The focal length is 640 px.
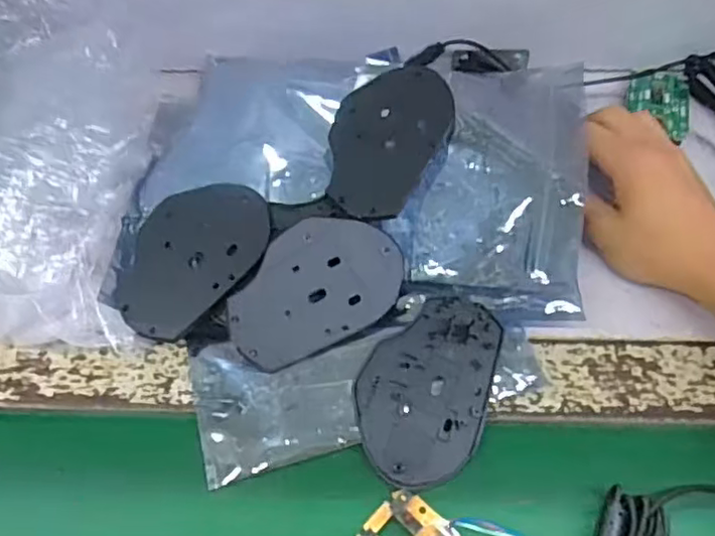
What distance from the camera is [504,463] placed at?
376mm

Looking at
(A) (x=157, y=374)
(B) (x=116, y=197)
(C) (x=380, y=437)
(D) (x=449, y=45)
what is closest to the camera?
(C) (x=380, y=437)

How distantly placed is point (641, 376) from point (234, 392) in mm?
240

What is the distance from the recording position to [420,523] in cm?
33.0

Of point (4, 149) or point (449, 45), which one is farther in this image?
point (449, 45)

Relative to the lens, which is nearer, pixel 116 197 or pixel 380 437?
pixel 380 437

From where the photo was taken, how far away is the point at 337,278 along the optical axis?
38.7 cm

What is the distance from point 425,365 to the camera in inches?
14.59

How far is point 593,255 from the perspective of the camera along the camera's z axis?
409 millimetres

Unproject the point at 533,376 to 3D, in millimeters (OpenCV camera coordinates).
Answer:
(103, 63, 371)

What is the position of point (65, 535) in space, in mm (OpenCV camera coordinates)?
(-160, 147, 349)

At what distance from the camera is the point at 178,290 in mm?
394

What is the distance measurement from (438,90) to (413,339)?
0.164 metres

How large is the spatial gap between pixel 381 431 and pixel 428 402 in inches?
1.25

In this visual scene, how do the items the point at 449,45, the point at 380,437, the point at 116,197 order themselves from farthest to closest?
the point at 449,45
the point at 116,197
the point at 380,437

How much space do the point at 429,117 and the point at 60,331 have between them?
268 millimetres

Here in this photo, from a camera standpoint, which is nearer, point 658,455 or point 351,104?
point 658,455

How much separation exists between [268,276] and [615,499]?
0.222 meters

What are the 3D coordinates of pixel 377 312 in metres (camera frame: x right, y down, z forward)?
(0.012, 0.027, 0.388)

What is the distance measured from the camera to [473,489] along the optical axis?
370mm

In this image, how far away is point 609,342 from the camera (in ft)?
1.266

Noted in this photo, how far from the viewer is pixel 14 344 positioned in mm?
397

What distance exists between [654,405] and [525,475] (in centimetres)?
8.4
